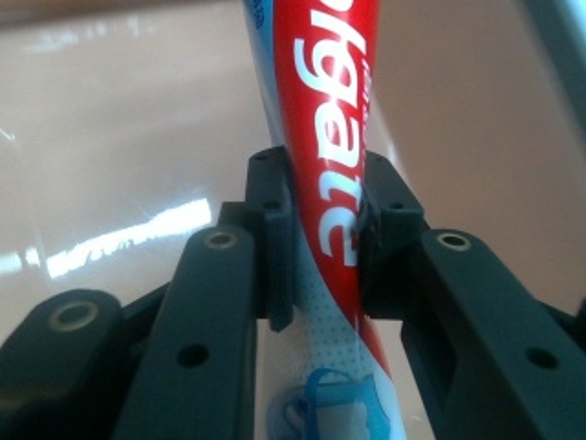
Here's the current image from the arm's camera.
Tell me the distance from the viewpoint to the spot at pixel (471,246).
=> Roughly 7.7 cm
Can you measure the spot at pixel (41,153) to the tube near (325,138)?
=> Roughly 11.4 cm
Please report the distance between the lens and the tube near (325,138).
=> Roughly 9.0 cm
